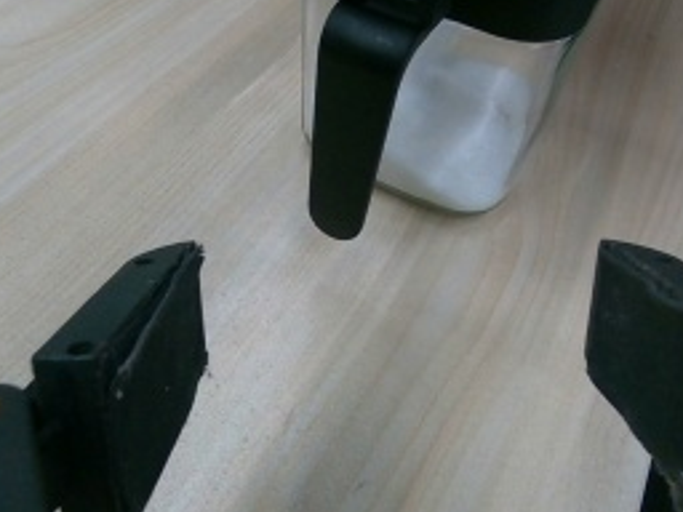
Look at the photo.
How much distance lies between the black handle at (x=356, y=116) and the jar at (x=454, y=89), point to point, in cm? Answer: 3.7 cm
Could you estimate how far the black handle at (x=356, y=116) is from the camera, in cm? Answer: 12.4 cm
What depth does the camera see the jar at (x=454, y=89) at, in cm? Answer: 14.6 cm
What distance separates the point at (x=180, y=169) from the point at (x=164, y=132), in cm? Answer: 1.9 cm
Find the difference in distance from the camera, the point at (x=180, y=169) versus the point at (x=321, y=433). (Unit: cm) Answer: 4.6 cm
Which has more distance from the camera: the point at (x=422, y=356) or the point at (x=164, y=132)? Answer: The point at (x=164, y=132)
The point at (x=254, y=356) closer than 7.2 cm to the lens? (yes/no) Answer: No
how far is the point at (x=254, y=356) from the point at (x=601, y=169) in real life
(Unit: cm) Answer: 13.5 cm
